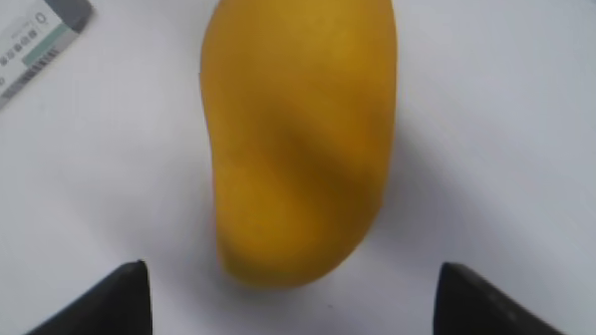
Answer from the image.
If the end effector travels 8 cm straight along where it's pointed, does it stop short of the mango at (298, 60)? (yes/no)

no

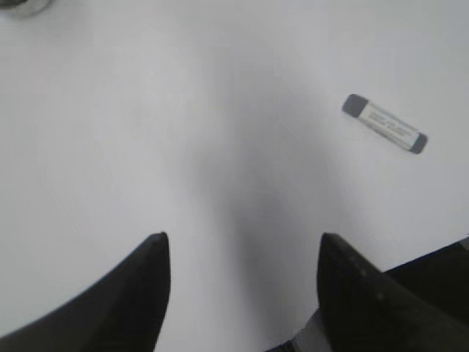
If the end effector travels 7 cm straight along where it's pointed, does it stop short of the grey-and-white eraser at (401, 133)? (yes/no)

yes

